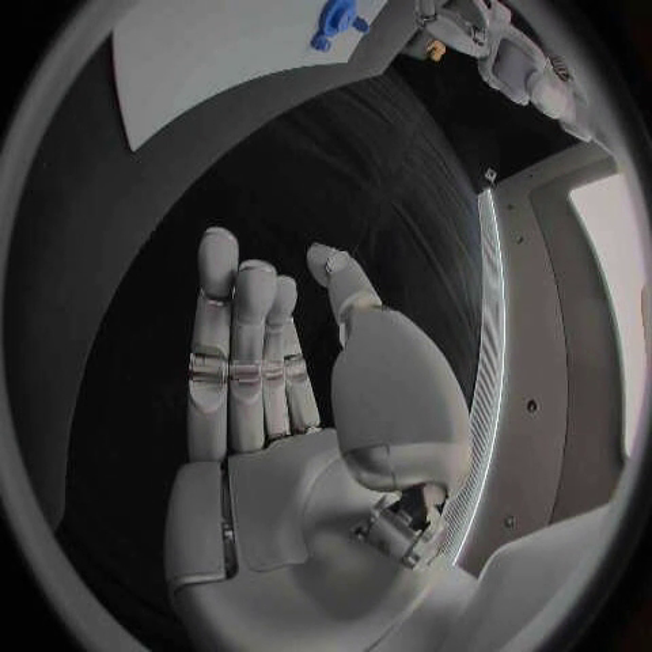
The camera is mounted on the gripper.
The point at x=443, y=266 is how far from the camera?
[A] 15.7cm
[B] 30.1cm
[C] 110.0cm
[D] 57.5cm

C

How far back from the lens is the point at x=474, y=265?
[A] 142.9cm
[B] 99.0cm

A

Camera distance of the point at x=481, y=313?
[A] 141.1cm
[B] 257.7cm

A

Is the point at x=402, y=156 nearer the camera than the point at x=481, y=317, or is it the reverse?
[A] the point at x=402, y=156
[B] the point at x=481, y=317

A

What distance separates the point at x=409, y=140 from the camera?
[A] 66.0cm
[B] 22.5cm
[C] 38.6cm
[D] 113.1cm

D

